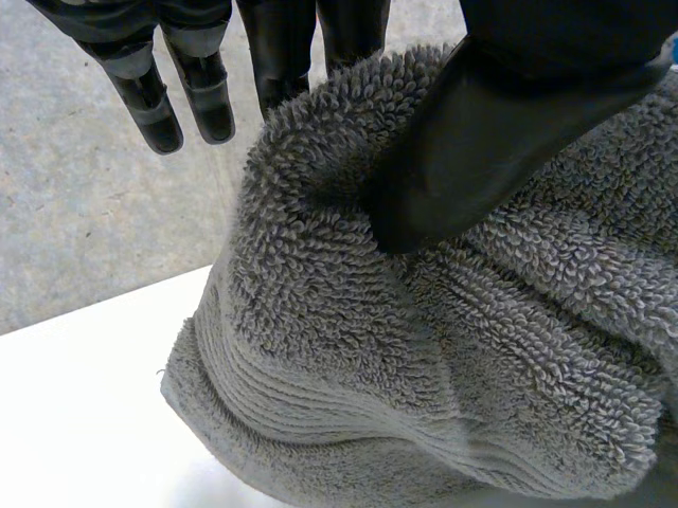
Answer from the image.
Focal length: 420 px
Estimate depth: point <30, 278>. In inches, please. Roughly 22.3 inches from the viewpoint.
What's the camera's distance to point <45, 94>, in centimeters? Approximately 53.6 centimeters.
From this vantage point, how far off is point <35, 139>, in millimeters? It's 540 millimeters away.
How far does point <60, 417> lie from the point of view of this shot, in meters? Estimated at 0.385 meters.
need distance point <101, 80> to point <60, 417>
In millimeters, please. Around 434 millimeters, point to point.
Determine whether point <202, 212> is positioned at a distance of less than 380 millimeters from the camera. no
